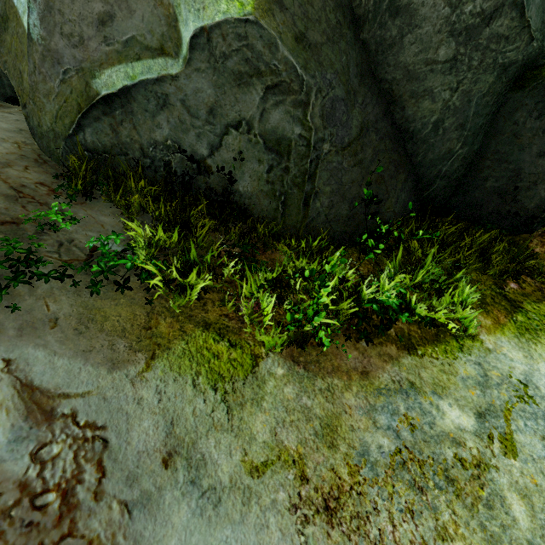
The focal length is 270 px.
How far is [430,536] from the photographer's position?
1.94m

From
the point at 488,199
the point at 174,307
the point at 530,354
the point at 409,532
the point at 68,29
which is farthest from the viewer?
the point at 488,199

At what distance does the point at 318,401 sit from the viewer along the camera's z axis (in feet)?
8.03

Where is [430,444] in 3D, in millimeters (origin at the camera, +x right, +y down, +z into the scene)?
(1348, 1465, 2326)

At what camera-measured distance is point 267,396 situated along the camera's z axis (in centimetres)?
240

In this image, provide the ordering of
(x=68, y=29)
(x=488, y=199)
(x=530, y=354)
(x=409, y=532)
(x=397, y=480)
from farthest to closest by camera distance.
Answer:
(x=488, y=199)
(x=68, y=29)
(x=530, y=354)
(x=397, y=480)
(x=409, y=532)

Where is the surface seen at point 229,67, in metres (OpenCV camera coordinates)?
(-0.52, -2.46, 3.27)

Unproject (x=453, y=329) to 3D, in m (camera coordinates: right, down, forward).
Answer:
(1.98, 0.63, 2.99)

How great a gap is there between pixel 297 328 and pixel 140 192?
2702 millimetres

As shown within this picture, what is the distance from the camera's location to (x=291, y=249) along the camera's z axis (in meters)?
3.60

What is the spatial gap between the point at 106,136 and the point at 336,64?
3225 millimetres

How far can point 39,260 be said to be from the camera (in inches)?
101

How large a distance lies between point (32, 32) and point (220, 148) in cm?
265

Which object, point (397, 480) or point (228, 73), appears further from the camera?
point (228, 73)

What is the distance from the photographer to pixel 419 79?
3.82 metres

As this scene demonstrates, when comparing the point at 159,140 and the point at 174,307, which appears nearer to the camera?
the point at 174,307

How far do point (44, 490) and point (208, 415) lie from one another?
3.52 ft

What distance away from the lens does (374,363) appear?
109 inches

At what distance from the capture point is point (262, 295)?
2.93 m

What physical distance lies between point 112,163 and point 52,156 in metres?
0.75

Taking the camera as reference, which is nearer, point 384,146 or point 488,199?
point 384,146

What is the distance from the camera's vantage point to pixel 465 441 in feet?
7.78

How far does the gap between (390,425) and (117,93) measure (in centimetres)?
479
